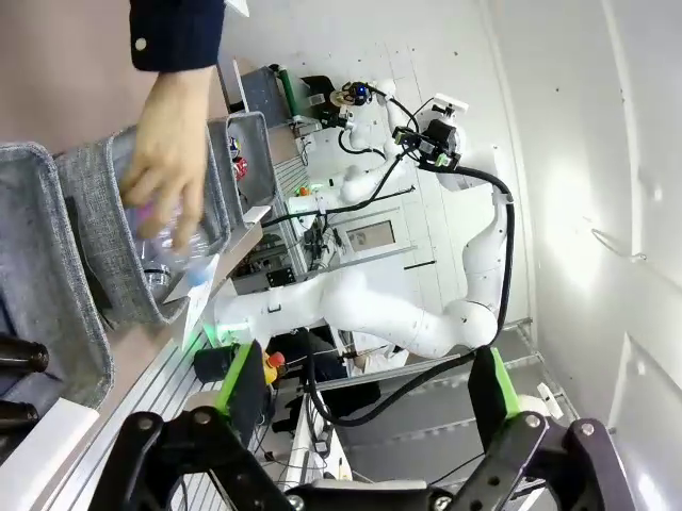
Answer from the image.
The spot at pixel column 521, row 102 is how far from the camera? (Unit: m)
2.46 m
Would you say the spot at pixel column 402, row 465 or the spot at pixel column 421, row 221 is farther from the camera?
the spot at pixel column 421, row 221
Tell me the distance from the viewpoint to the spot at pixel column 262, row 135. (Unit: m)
0.91 m
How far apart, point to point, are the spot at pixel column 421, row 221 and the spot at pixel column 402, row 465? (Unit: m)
1.85 m
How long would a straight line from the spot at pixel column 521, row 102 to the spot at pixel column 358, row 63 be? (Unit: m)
1.28 m
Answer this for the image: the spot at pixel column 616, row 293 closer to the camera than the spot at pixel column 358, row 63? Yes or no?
yes
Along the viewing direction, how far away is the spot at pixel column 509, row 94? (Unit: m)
2.58 m
